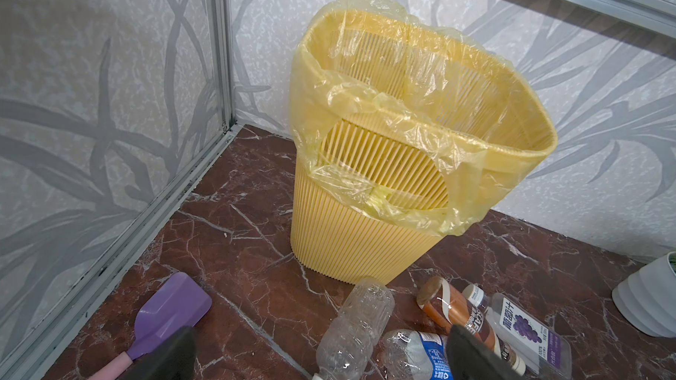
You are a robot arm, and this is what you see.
> Someone directly in front of the camera, looking back at it, wants to face the purple spatula located at (172, 315). Should they turn right or left? Answer in JSON.
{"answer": "right"}
> The purple spatula located at (172, 315) gets reached by a sideways scan starting at the image centre if the scan goes which way, left or right? Answer in JSON.
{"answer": "left"}
